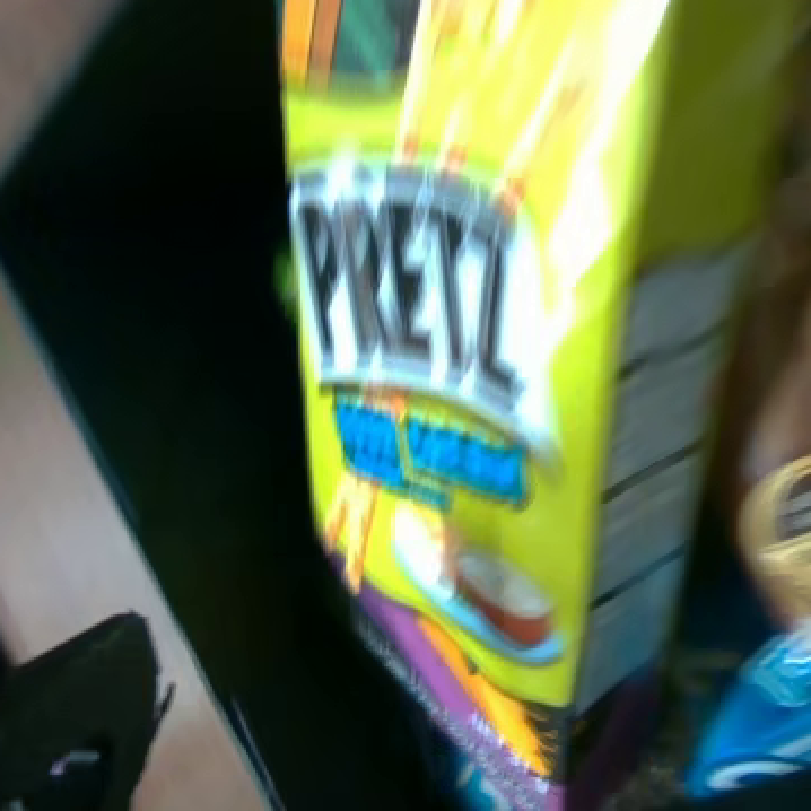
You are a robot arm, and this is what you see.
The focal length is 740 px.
The yellow-green Pretz box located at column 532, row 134 within 11cm of the fingers' ends?
A. Yes
B. No
A
